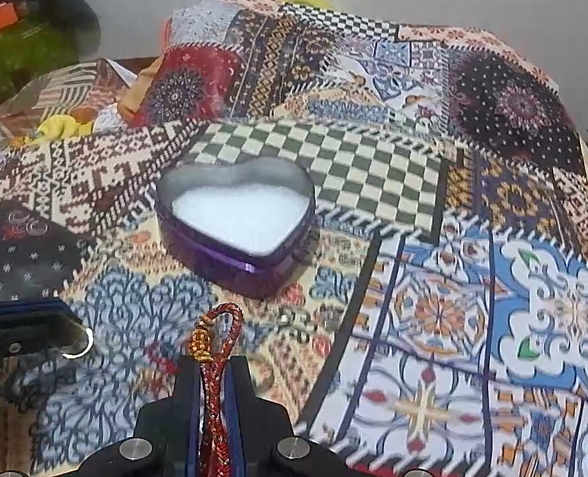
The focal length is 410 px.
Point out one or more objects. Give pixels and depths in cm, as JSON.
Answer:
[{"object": "patchwork bedspread", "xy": [514, 295], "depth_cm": 23.3}]

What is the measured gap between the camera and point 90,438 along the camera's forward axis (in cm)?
14.0

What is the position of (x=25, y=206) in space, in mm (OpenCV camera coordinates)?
(-217, -30, 281)

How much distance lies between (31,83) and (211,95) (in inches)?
32.51

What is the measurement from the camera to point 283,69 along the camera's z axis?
2.030 ft

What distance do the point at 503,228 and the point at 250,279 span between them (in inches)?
7.97

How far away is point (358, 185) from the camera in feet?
1.004

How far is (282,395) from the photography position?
0.173 meters

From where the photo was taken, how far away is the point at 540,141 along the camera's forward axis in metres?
0.540

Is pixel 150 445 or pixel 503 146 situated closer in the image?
pixel 150 445

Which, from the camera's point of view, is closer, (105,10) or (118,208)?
(118,208)

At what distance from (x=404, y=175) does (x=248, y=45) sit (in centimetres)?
43.6

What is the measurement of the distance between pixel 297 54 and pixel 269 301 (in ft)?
1.694

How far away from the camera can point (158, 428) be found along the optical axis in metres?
0.080

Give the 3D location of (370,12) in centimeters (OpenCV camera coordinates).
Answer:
(30.7, -78.8, 125.8)

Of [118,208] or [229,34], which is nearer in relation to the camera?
[118,208]

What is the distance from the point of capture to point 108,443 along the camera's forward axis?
13.9 cm

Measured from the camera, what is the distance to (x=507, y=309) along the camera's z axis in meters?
0.225
